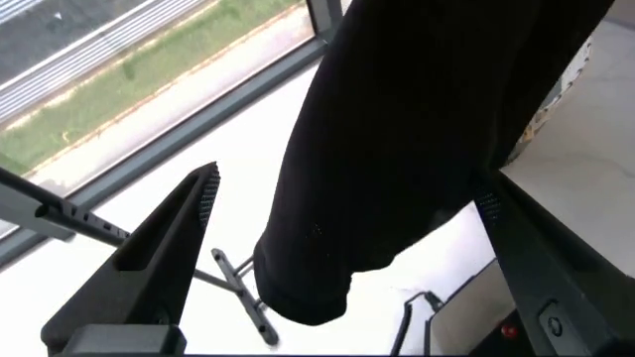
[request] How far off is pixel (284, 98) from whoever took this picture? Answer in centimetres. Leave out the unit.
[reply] 143.7
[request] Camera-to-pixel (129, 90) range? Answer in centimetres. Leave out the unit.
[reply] 119.5
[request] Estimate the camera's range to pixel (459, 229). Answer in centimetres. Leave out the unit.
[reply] 104.7
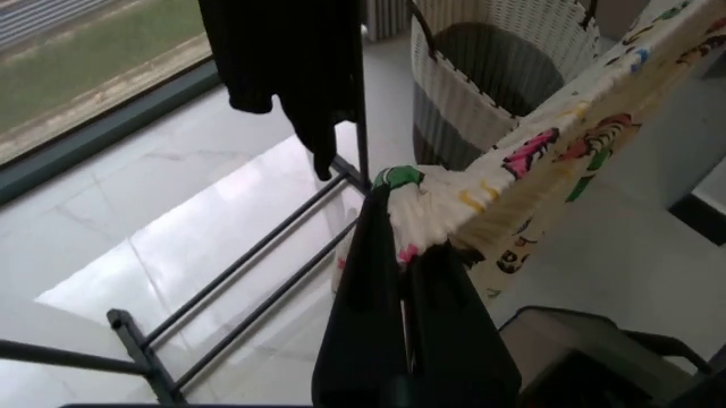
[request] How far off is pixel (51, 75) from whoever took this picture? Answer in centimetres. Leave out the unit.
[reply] 99.6
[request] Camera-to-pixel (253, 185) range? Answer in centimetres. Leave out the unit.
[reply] 107.8
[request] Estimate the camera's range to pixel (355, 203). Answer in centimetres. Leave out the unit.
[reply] 104.0
